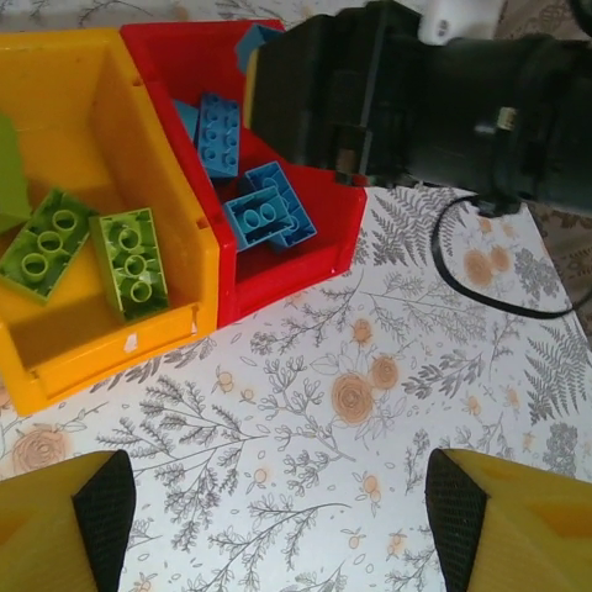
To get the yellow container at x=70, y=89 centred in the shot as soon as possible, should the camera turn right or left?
left
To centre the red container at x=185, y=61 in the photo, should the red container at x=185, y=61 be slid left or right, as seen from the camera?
right
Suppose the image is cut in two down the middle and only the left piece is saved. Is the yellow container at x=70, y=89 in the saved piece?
yes
